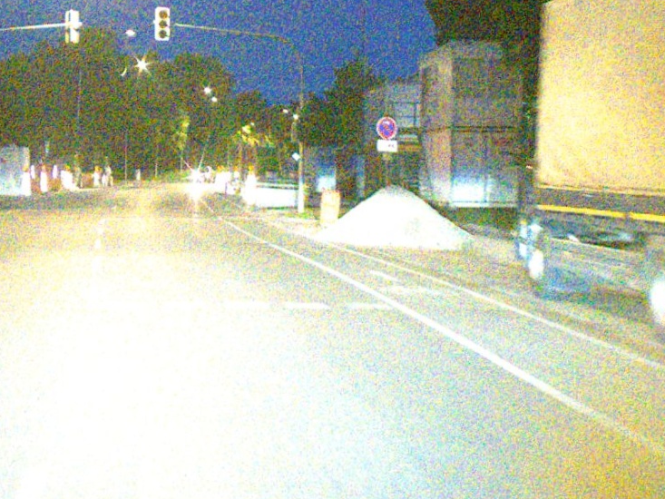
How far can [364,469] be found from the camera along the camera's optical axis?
25.2ft

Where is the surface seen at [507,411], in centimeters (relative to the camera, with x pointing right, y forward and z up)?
(114, 975, -101)

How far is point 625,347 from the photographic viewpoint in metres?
13.8

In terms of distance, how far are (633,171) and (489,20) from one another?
1735 inches

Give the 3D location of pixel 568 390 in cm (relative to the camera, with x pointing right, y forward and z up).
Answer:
(171, 1085, -98)

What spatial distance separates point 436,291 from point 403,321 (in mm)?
4046

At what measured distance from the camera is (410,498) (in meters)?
7.05

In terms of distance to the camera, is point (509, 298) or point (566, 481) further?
point (509, 298)

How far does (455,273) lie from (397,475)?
624 inches

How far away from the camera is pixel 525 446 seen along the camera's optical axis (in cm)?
852

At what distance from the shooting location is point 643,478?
25.0 ft

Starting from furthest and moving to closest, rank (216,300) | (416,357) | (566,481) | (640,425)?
1. (216,300)
2. (416,357)
3. (640,425)
4. (566,481)

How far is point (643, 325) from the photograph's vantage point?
1593 cm

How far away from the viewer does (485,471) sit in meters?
7.74

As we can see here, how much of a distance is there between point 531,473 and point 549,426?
130 cm

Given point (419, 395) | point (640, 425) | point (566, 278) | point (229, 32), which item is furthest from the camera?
point (229, 32)

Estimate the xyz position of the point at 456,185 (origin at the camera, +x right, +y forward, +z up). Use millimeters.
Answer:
(4179, 49836, 2086)

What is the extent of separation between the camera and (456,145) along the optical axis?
4977 cm

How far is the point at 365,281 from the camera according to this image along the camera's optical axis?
2047cm

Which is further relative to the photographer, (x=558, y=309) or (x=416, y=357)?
(x=558, y=309)

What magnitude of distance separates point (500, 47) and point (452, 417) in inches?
1624

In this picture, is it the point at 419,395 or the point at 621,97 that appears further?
the point at 621,97

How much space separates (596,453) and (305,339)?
5.70 metres
